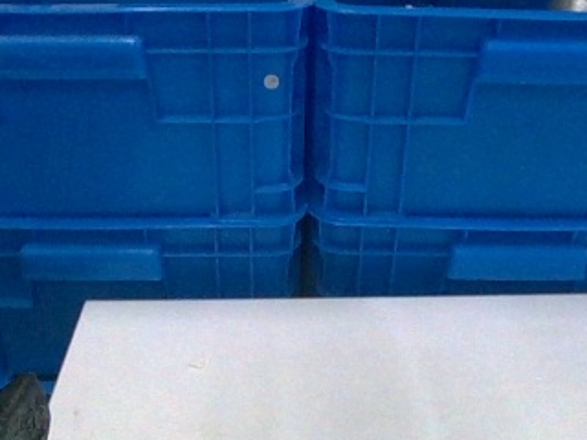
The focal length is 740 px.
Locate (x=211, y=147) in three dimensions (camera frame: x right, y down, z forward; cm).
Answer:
(-5.6, -5.0, 51.0)

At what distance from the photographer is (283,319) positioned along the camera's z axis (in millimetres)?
525

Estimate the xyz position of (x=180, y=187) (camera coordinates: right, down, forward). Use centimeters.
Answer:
(-7.9, -2.3, 52.5)

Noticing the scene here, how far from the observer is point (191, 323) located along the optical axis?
0.522 metres

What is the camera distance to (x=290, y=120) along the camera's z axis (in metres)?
0.508

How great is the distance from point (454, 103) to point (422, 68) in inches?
1.34

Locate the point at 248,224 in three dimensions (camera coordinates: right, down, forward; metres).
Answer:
(-0.032, 0.003, 0.535)

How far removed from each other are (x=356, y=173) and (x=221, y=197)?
0.098 meters

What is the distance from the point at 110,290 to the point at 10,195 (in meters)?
0.102

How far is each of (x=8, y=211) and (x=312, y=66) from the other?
0.239 meters

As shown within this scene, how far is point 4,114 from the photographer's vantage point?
0.491 m

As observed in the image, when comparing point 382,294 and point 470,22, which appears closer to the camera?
point 470,22

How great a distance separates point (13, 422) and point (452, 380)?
1.361 ft

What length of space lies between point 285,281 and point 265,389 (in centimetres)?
11.9

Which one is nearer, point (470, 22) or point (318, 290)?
point (470, 22)

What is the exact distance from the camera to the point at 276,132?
20.07 inches

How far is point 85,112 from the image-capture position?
0.492 metres

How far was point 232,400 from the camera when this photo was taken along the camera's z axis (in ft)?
1.497

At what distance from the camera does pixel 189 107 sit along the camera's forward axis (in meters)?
0.493

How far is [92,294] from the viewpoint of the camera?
56.4cm

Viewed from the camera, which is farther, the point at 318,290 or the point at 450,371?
the point at 318,290
